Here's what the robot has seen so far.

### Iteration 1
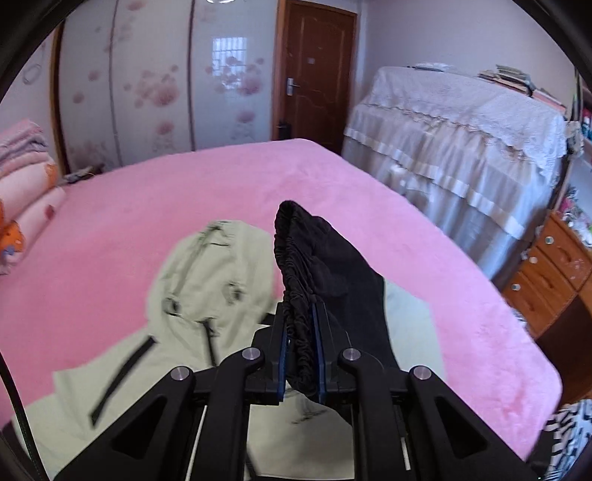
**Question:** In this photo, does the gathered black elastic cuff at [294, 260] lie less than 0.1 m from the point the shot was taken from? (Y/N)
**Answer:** N.

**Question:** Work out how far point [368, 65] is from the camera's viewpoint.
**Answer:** Approximately 1.97 m.


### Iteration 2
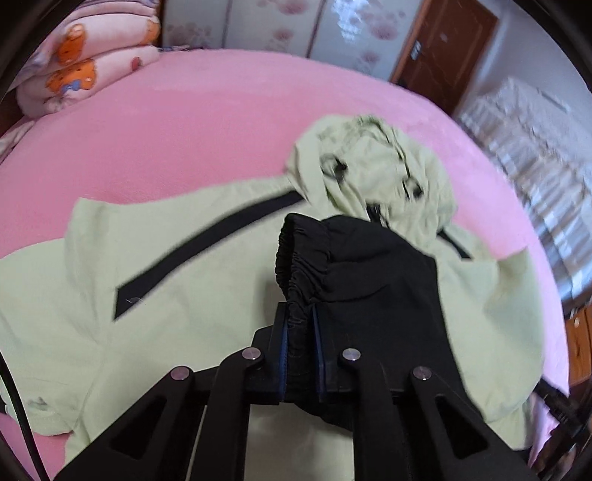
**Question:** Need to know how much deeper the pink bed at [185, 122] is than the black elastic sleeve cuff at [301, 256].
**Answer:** Approximately 0.20 m.

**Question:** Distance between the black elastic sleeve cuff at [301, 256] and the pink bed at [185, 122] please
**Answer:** Approximately 0.35 m.

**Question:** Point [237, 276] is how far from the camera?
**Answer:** Approximately 0.16 m.


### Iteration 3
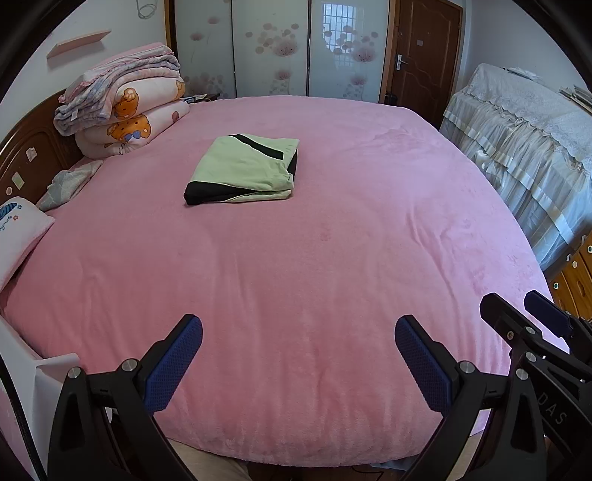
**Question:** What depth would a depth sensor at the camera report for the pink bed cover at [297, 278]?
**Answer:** Approximately 0.38 m.

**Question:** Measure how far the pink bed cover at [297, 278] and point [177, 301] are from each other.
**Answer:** Approximately 0.21 m.

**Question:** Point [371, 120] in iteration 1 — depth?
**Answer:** Approximately 1.53 m.

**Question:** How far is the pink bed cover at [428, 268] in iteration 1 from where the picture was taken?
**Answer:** Approximately 0.46 m.

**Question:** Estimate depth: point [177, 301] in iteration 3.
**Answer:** Approximately 0.35 m.

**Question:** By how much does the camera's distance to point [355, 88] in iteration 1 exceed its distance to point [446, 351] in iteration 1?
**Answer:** Approximately 1.84 m.

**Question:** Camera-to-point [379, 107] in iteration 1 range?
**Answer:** Approximately 1.47 m.

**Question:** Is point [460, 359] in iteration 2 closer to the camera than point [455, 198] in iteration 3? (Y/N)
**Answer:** Y.

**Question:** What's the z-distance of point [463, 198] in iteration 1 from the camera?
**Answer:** Approximately 0.89 m.

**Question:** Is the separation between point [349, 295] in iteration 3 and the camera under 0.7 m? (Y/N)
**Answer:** Y.

